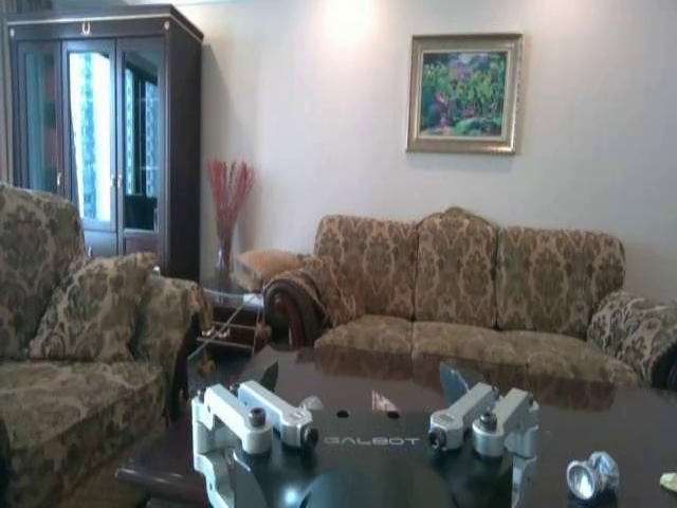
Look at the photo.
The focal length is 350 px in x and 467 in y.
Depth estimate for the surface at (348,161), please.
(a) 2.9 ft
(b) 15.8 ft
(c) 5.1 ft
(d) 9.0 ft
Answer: d
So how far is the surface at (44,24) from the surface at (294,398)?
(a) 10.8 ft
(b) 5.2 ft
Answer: a
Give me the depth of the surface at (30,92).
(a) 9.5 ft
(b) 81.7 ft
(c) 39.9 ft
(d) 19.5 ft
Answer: a
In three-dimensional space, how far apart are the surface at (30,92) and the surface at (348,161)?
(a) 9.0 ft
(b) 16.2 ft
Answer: a
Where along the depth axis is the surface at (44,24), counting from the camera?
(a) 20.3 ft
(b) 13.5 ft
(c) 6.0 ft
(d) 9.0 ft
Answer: d
